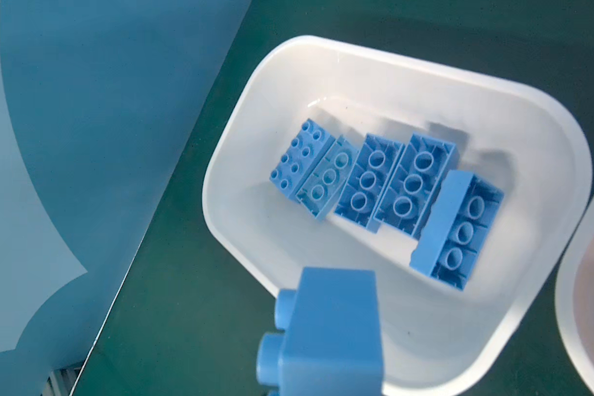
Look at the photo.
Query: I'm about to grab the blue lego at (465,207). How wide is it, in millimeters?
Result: About 36 millimeters across.
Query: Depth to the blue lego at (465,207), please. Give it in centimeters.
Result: Roughly 19.4 centimeters from the viewpoint.
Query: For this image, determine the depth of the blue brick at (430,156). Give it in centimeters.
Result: I'd estimate 21.9 centimeters.
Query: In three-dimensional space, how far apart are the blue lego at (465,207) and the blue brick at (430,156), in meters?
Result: My estimate is 0.043 meters.
